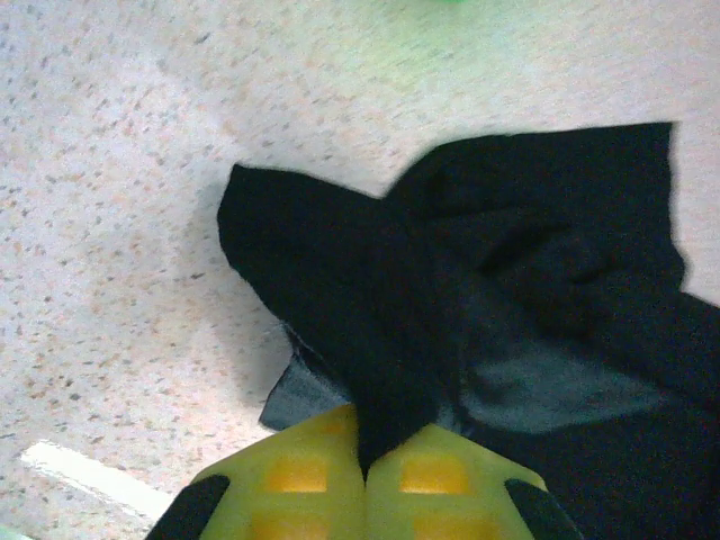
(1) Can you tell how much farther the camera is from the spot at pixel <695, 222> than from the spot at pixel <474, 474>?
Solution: 0.372 m
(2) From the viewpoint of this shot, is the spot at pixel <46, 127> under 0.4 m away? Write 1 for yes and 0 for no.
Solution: 1
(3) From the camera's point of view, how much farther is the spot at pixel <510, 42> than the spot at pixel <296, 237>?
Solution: 0.101 m
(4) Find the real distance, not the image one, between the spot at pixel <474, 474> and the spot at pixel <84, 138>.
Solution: 0.213 m
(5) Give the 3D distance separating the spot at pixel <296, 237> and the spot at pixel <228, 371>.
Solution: 0.081 m
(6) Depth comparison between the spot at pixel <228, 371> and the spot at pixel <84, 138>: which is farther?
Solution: The spot at pixel <228, 371>
